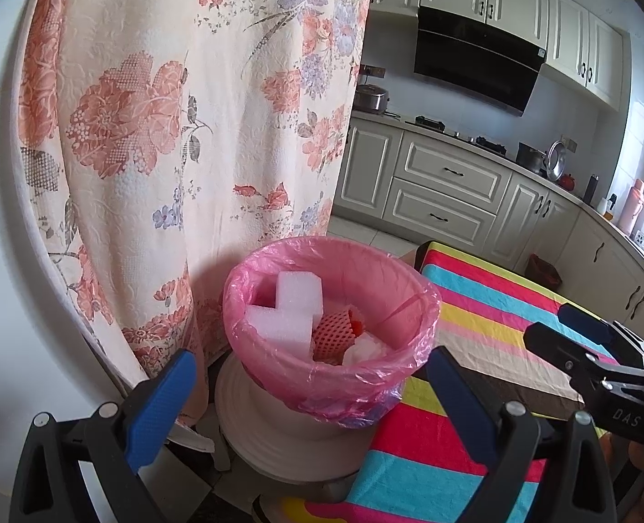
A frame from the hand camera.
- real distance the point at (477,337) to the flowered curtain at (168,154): 0.47 metres
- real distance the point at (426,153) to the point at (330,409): 1.69 metres
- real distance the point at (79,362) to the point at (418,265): 0.70 metres
